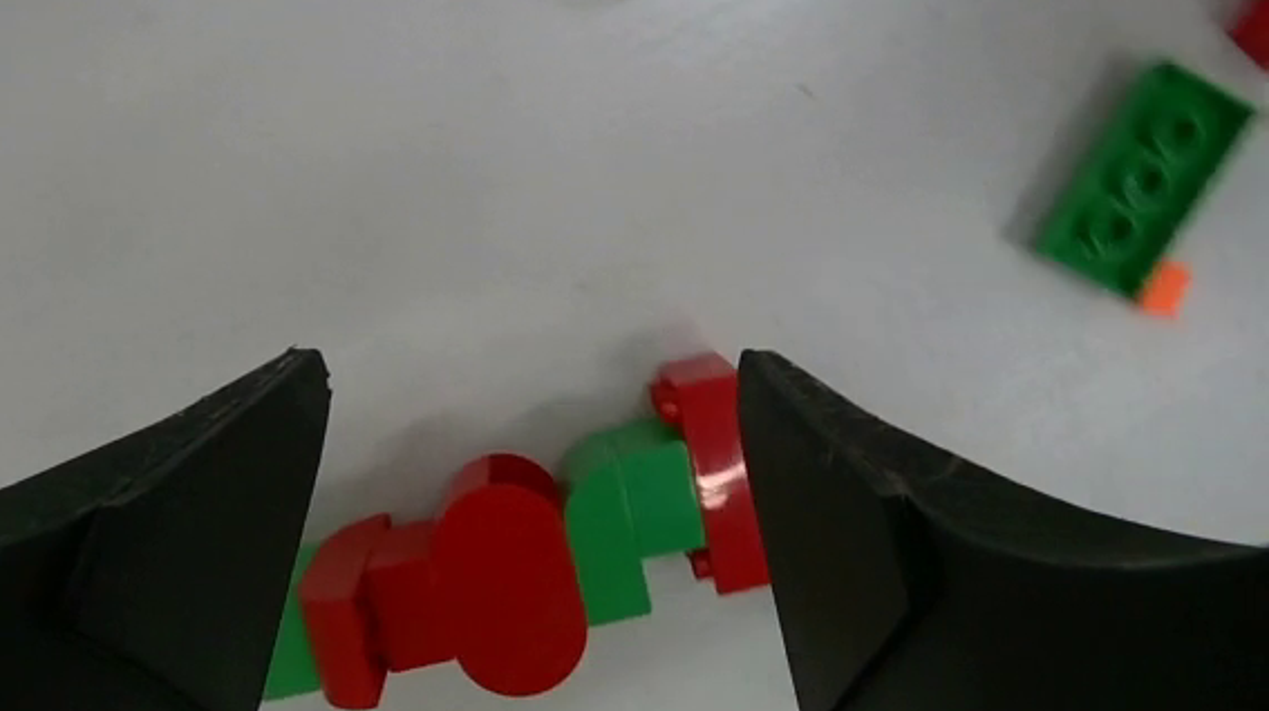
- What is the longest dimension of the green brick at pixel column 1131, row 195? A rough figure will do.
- 6 cm, roughly.
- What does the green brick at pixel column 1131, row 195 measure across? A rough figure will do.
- Approximately 3 cm.
